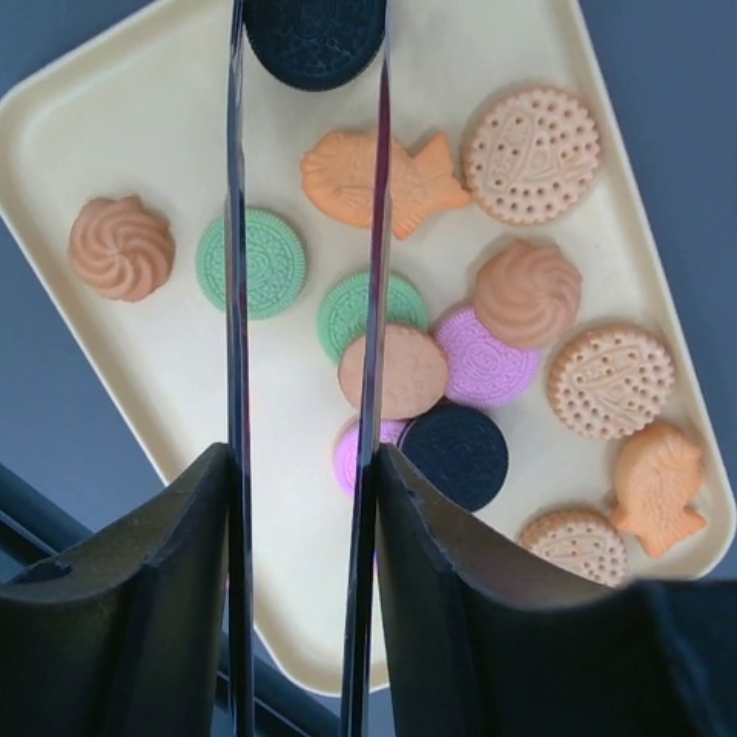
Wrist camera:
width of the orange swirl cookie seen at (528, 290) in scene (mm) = 39
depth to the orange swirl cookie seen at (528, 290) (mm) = 224
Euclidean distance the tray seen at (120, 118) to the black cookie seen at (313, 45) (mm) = 80
